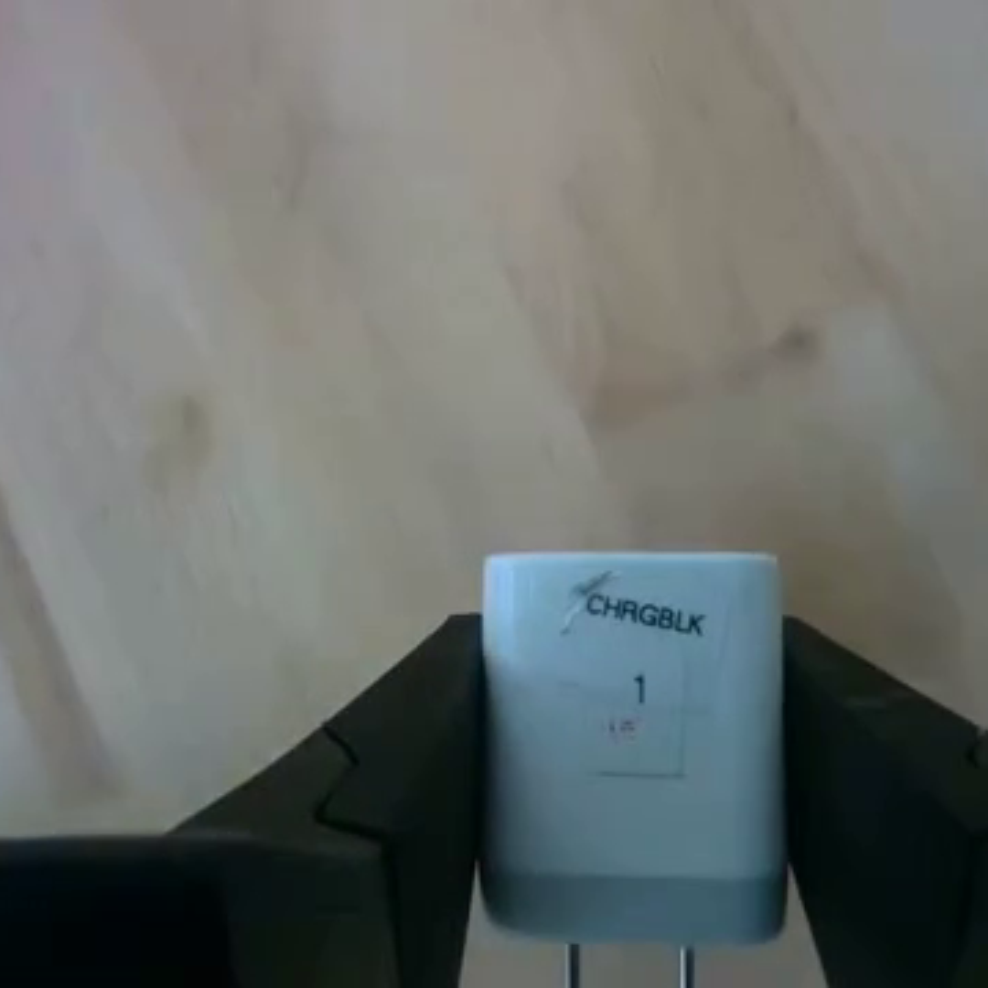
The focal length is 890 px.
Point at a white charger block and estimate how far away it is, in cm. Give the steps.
Location: (635, 742)
Edge pixels: (489, 747), (780, 747)
Size in the image = 780 − 489 = 291 px
True size ≈ 2.9 cm
Depth = focal length × true size ÷ size in the image = 890 × 2.9 ÷ 291 = 8.9 cm
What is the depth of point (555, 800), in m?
0.09
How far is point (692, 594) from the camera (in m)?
0.09
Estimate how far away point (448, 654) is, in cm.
9.2
